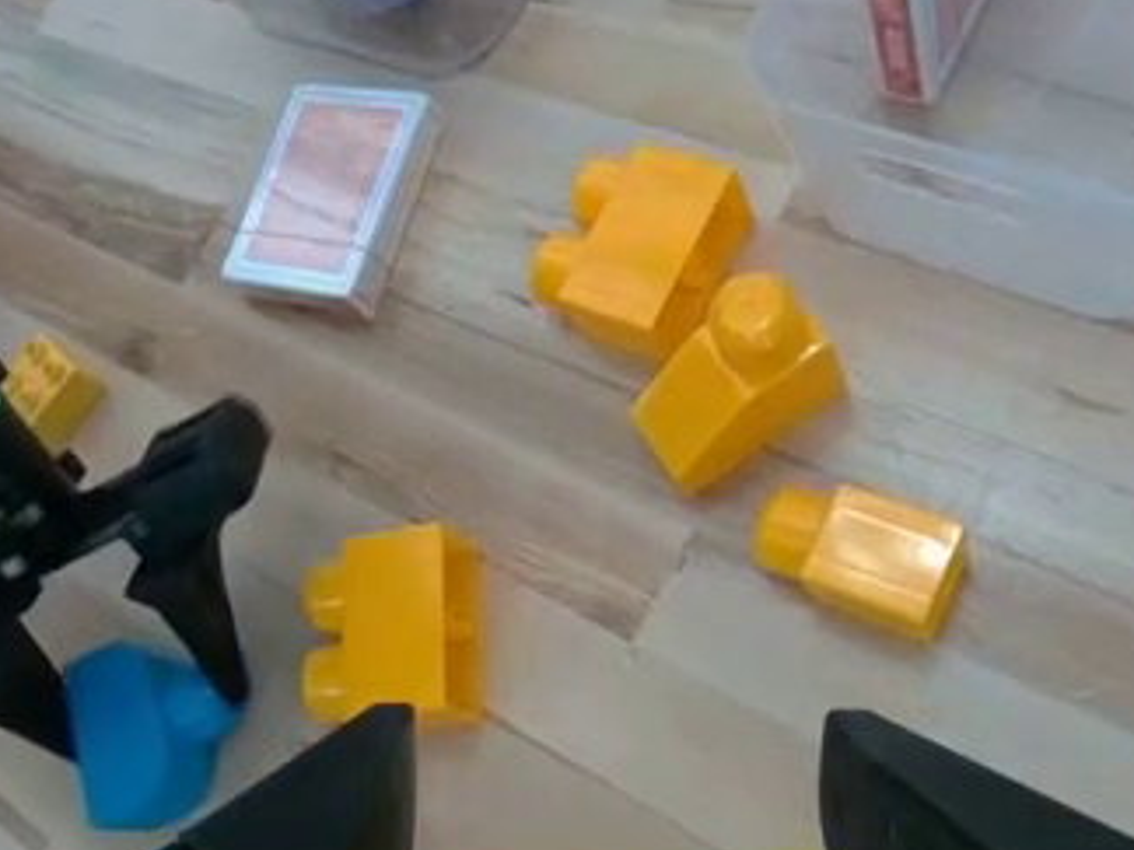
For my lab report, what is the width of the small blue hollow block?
5.4 centimetres.
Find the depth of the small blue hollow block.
40.5 centimetres.
